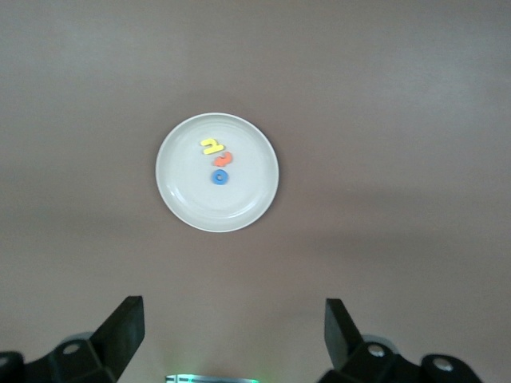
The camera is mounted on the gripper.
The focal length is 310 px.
<question>Does the width of the plate exceed 400 mm?
A) No B) Yes</question>
<answer>A) No</answer>
<question>What's the distance from my viewpoint to the plate?
A) 516 mm B) 797 mm C) 1232 mm D) 334 mm</question>
<answer>A) 516 mm</answer>
